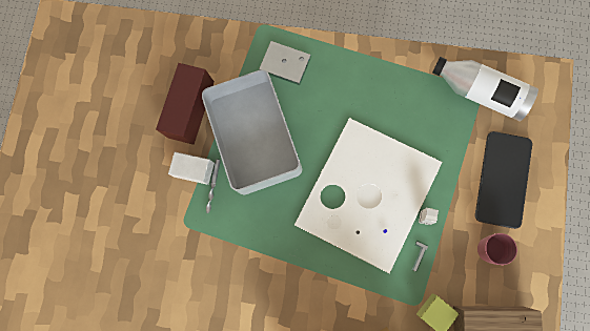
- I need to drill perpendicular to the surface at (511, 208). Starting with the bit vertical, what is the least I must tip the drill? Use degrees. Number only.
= 0
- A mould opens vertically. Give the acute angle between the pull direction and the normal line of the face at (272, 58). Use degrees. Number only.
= 0
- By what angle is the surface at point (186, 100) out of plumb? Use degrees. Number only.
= 90
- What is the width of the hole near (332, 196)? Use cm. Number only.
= 4.2
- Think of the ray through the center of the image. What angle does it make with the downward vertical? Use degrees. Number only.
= 12
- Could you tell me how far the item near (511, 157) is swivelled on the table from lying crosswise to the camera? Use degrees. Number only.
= 78
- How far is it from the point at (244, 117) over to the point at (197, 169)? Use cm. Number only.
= 12.5
